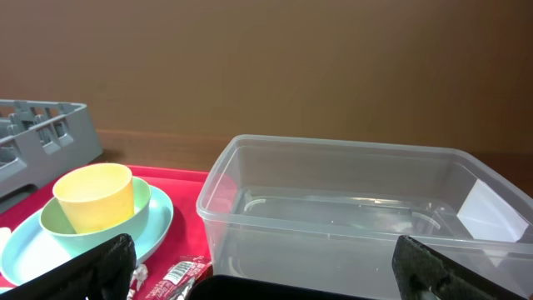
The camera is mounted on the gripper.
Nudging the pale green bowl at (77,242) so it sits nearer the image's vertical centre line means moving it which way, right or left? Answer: Right.
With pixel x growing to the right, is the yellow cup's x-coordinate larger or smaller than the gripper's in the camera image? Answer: Smaller.
